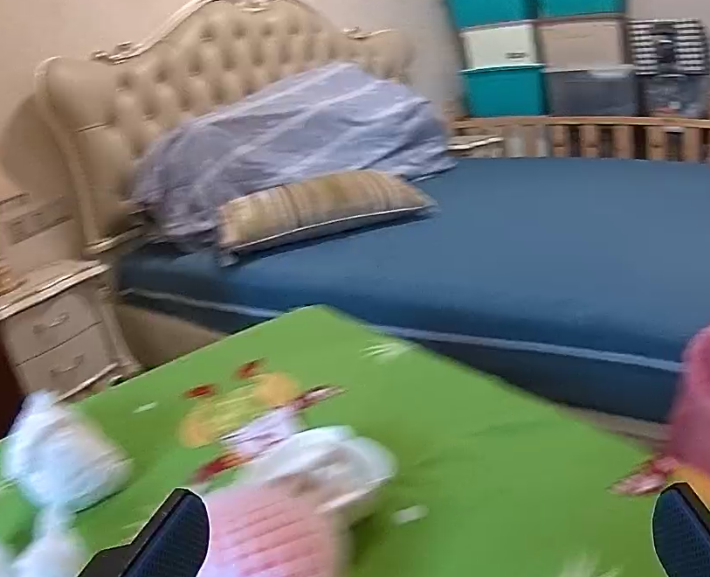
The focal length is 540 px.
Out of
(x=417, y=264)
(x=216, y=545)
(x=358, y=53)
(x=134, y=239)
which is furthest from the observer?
(x=358, y=53)

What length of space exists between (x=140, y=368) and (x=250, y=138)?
856 mm

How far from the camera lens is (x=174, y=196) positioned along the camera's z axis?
1631mm

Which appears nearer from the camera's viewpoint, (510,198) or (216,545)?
(216,545)

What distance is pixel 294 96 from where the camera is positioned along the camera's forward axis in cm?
190.5

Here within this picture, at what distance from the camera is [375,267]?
3.610 ft

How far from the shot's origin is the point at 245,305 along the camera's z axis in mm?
1309

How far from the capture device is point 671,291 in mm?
757

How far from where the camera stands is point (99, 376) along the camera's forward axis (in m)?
1.60

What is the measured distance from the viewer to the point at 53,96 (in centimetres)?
160.5

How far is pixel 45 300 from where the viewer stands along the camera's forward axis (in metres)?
1.45

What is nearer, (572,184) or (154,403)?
(154,403)

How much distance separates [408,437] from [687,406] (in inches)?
7.11

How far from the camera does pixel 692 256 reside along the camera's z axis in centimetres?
88.1

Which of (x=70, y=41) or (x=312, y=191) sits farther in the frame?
(x=70, y=41)

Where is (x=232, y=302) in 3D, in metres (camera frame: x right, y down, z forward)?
(-0.311, 0.030, 1.347)

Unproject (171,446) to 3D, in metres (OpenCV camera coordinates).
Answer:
(-0.139, 0.113, 0.374)

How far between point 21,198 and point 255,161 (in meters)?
0.82

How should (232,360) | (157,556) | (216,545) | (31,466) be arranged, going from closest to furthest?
(157,556)
(216,545)
(31,466)
(232,360)

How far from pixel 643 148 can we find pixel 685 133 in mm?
296

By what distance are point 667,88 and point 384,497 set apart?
3115mm

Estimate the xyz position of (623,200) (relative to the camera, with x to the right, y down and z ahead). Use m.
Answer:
(0.720, -0.255, 1.332)

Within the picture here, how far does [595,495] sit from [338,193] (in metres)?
1.22
